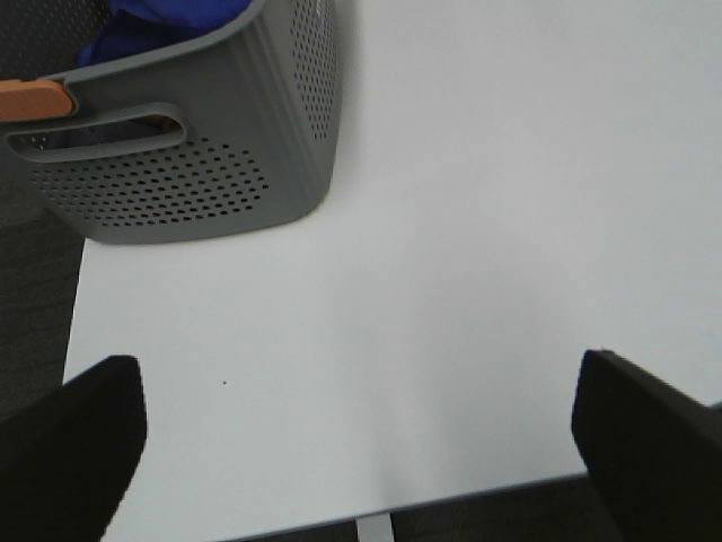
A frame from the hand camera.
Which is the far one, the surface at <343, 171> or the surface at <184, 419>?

The surface at <343, 171>.

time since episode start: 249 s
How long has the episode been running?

It has been running for 249 s.

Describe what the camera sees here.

A white tabletop with a grey perforated basket holding something blue at the upper left, and two dark gripper fingers at the lower corners.

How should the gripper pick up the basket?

Grab it by the rim or the cut-out handle and keep it level so the contents don't spill.

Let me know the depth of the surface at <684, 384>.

345 millimetres.

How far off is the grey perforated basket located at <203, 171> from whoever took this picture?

393 millimetres.

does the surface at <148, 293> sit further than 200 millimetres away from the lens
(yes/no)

Yes.

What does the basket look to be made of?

It looks like molded plastic.

